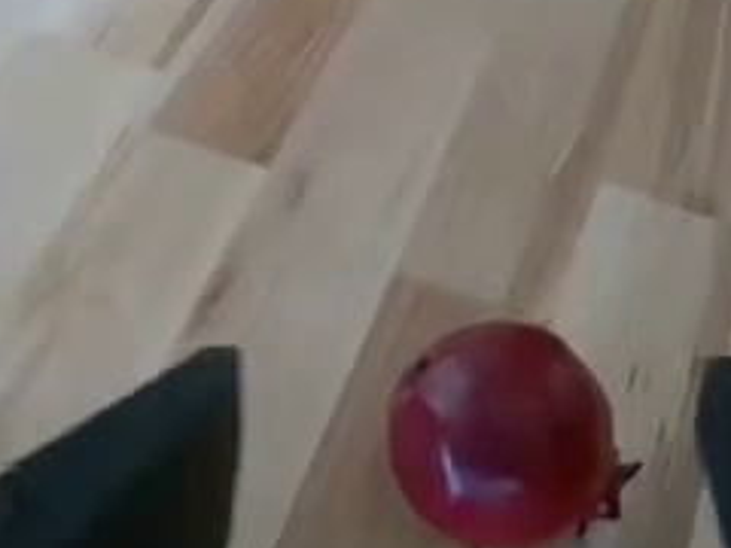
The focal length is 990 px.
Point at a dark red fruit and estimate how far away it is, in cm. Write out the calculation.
Location: (501, 433)
Edge pixels: (453, 334), (547, 542)
Size in the image = √((547 − 453)² + (542 − 334)²) = 228 px
Real size ≈ 4.6 cm
Distance from the camera = focal length × real size / size in the image = 990 × 4.6 / 228 = 20.0 cm
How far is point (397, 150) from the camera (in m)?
0.284
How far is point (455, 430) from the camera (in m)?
0.198
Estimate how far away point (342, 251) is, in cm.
26.4
